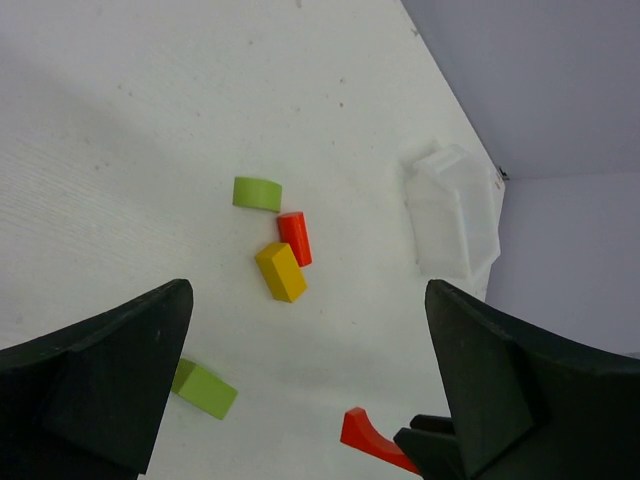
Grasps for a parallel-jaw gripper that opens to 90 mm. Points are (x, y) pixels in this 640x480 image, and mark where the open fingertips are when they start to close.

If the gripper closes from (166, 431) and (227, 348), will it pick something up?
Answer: Yes

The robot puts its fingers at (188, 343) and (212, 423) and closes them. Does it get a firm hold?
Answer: Yes

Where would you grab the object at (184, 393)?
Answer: [[179, 416], [215, 360]]

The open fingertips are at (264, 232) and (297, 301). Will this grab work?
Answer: Yes

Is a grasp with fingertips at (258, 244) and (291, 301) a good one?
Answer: Yes

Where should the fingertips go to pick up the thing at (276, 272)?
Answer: [[248, 295], [310, 277]]

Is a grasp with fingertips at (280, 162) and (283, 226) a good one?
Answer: No

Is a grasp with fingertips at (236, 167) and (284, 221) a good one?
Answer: No

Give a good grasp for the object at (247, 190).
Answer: [[256, 221], [259, 169]]

